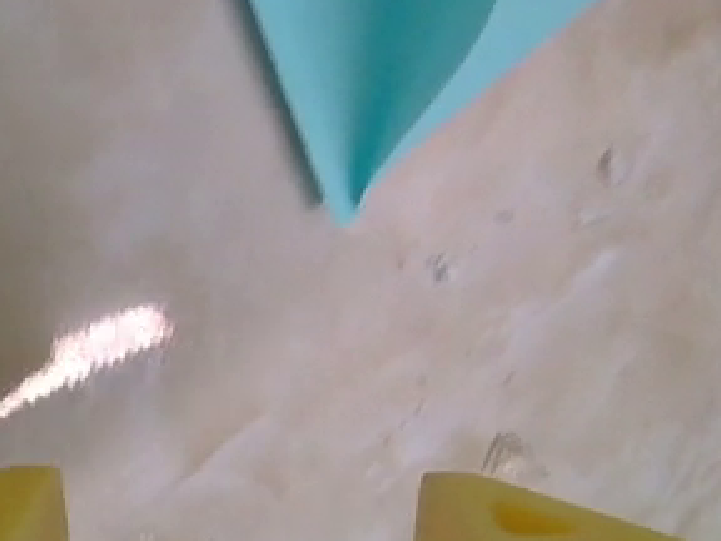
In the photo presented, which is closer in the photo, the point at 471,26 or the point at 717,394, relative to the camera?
the point at 471,26

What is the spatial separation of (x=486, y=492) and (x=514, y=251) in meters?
0.085

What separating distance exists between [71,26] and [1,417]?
4.4cm

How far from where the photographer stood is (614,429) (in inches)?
7.94

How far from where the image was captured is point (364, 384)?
14.9 cm

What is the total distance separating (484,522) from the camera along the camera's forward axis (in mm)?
82

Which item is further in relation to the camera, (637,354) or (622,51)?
(637,354)

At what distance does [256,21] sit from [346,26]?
0.052ft

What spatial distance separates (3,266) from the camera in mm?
105

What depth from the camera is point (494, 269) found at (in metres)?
0.166

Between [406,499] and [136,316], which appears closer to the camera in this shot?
[136,316]

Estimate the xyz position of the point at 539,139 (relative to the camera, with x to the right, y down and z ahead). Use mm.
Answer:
(30, -22, 169)

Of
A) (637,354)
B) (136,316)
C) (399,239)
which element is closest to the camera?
(136,316)

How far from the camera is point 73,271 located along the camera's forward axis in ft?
0.365

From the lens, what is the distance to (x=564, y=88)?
171 mm

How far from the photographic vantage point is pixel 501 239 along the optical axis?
166 millimetres

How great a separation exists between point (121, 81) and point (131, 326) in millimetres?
30

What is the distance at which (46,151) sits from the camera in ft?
0.347

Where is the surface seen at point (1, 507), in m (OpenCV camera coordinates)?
(-0.029, 0.019, 0.080)

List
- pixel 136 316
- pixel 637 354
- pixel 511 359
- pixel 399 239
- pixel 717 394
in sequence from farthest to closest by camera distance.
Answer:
pixel 717 394
pixel 637 354
pixel 511 359
pixel 399 239
pixel 136 316

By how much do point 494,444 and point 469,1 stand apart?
0.244 feet

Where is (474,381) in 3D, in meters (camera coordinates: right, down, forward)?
(0.018, 0.018, 0.168)

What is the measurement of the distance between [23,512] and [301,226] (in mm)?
64
